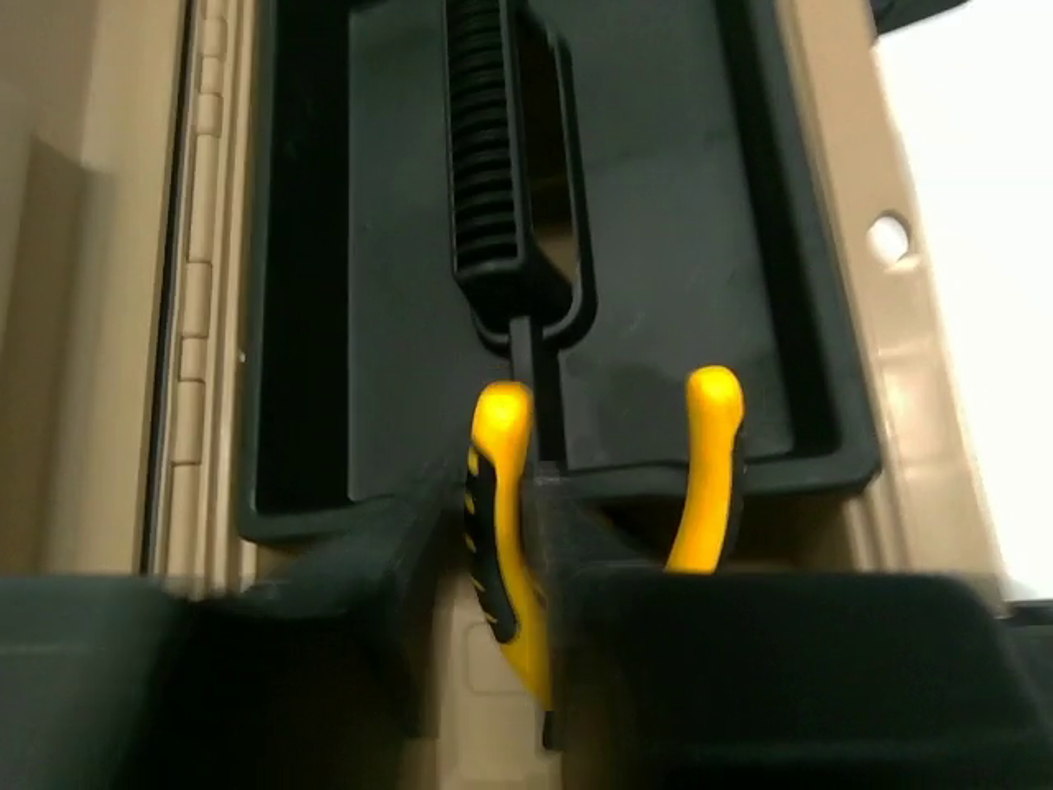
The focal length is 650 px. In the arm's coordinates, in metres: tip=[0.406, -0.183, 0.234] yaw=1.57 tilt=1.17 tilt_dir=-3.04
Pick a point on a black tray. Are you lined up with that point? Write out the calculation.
Black tray: pixel (658, 198)
Spot straight below the gripper: (490, 474)
Gap right in the image ≈ 0.041 m
Gap up in the image ≈ 0.117 m
Image right, in the arm's axes = (cos(yaw), sin(yaw)) = (cos(1.57), sin(1.57)) = (0.001, 1.000)
Image up, in the arm's axes = (-sin(yaw), cos(yaw)) = (-1.000, 0.001)
Move = gap right · image right + gap up · image up = 0.041 · (0.001, 1.000) + 0.117 · (-1.000, 0.001) = (-0.117, 0.041) m
Goal = tip + move = (0.406, -0.183) + (-0.117, 0.041) = (0.289, -0.142) m
Distance to move = √((-0.117)² + 0.041²) = 0.124 m
Lined up (within 0.02 m)? 0.124 ≥ 0.02, so no
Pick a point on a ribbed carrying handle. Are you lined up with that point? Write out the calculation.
Ribbed carrying handle: pixel (492, 165)
Spot straight below the gripper: (490, 474)
Gap right in the image ≈ -0.013 m
Gap up in the image ≈ 0.112 m
Image right, in the arm's axes = (cos(yaw), sin(yaw)) = (cos(1.57), sin(1.57)) = (0.001, 1.000)
Image up, in the arm's axes = (-sin(yaw), cos(yaw)) = (-1.000, 0.001)
Move = gap right · image right + gap up · image up = -0.013 · (0.001, 1.000) + 0.112 · (-1.000, 0.001) = (-0.112, -0.013) m
Goal = tip + move = (0.406, -0.183) + (-0.112, -0.013) = (0.294, -0.196) m
Distance to move = √((-0.112)² + (-0.013)²) = 0.113 m
Lined up (within 0.02 m)? 0.113 ≥ 0.02, so no
